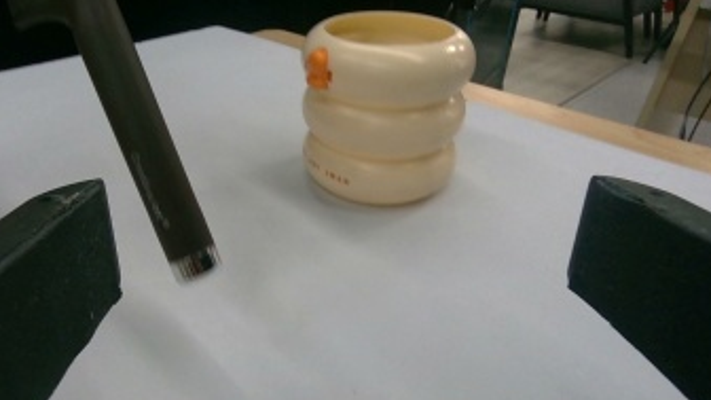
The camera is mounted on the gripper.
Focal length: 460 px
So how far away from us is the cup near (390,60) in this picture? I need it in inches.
9.3
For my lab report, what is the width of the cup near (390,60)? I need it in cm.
9.6
